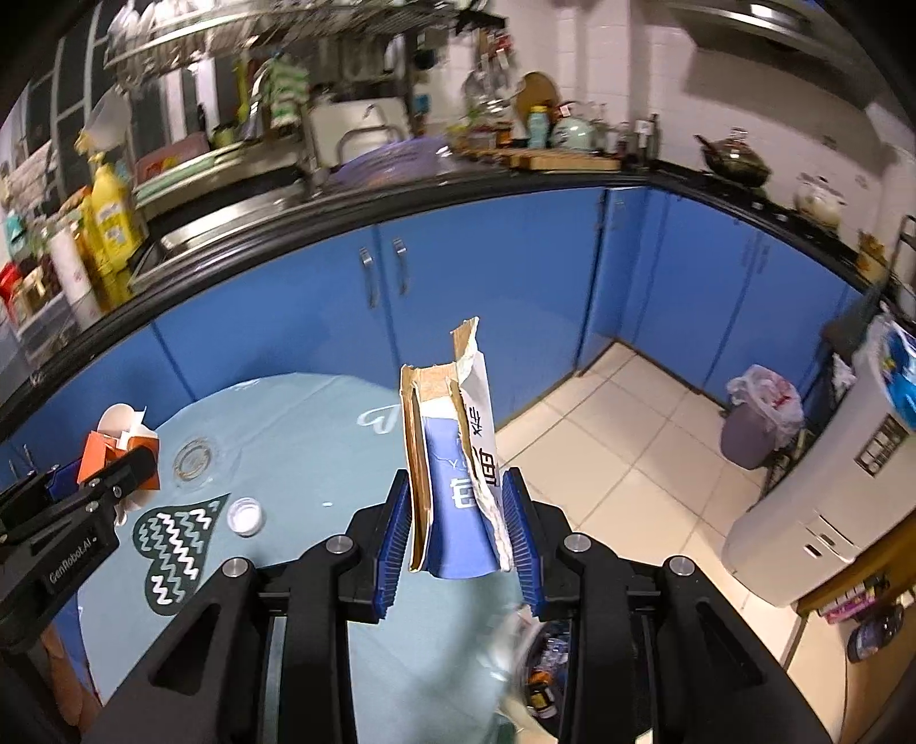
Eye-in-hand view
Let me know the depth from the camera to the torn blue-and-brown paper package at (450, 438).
0.119 metres

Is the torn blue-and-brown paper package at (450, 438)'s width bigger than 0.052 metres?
No

